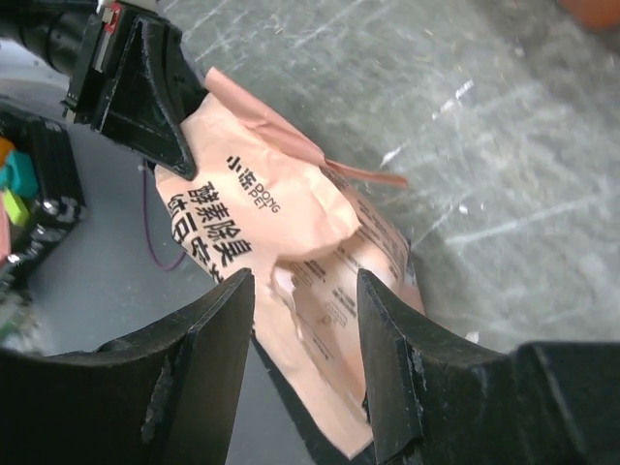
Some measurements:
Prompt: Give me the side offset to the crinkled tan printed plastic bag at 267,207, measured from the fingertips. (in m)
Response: left: 0.032

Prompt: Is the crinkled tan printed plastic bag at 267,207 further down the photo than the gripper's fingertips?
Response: no

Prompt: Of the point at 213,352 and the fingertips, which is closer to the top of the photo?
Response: the fingertips

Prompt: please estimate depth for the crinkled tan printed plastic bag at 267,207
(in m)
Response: 0.280

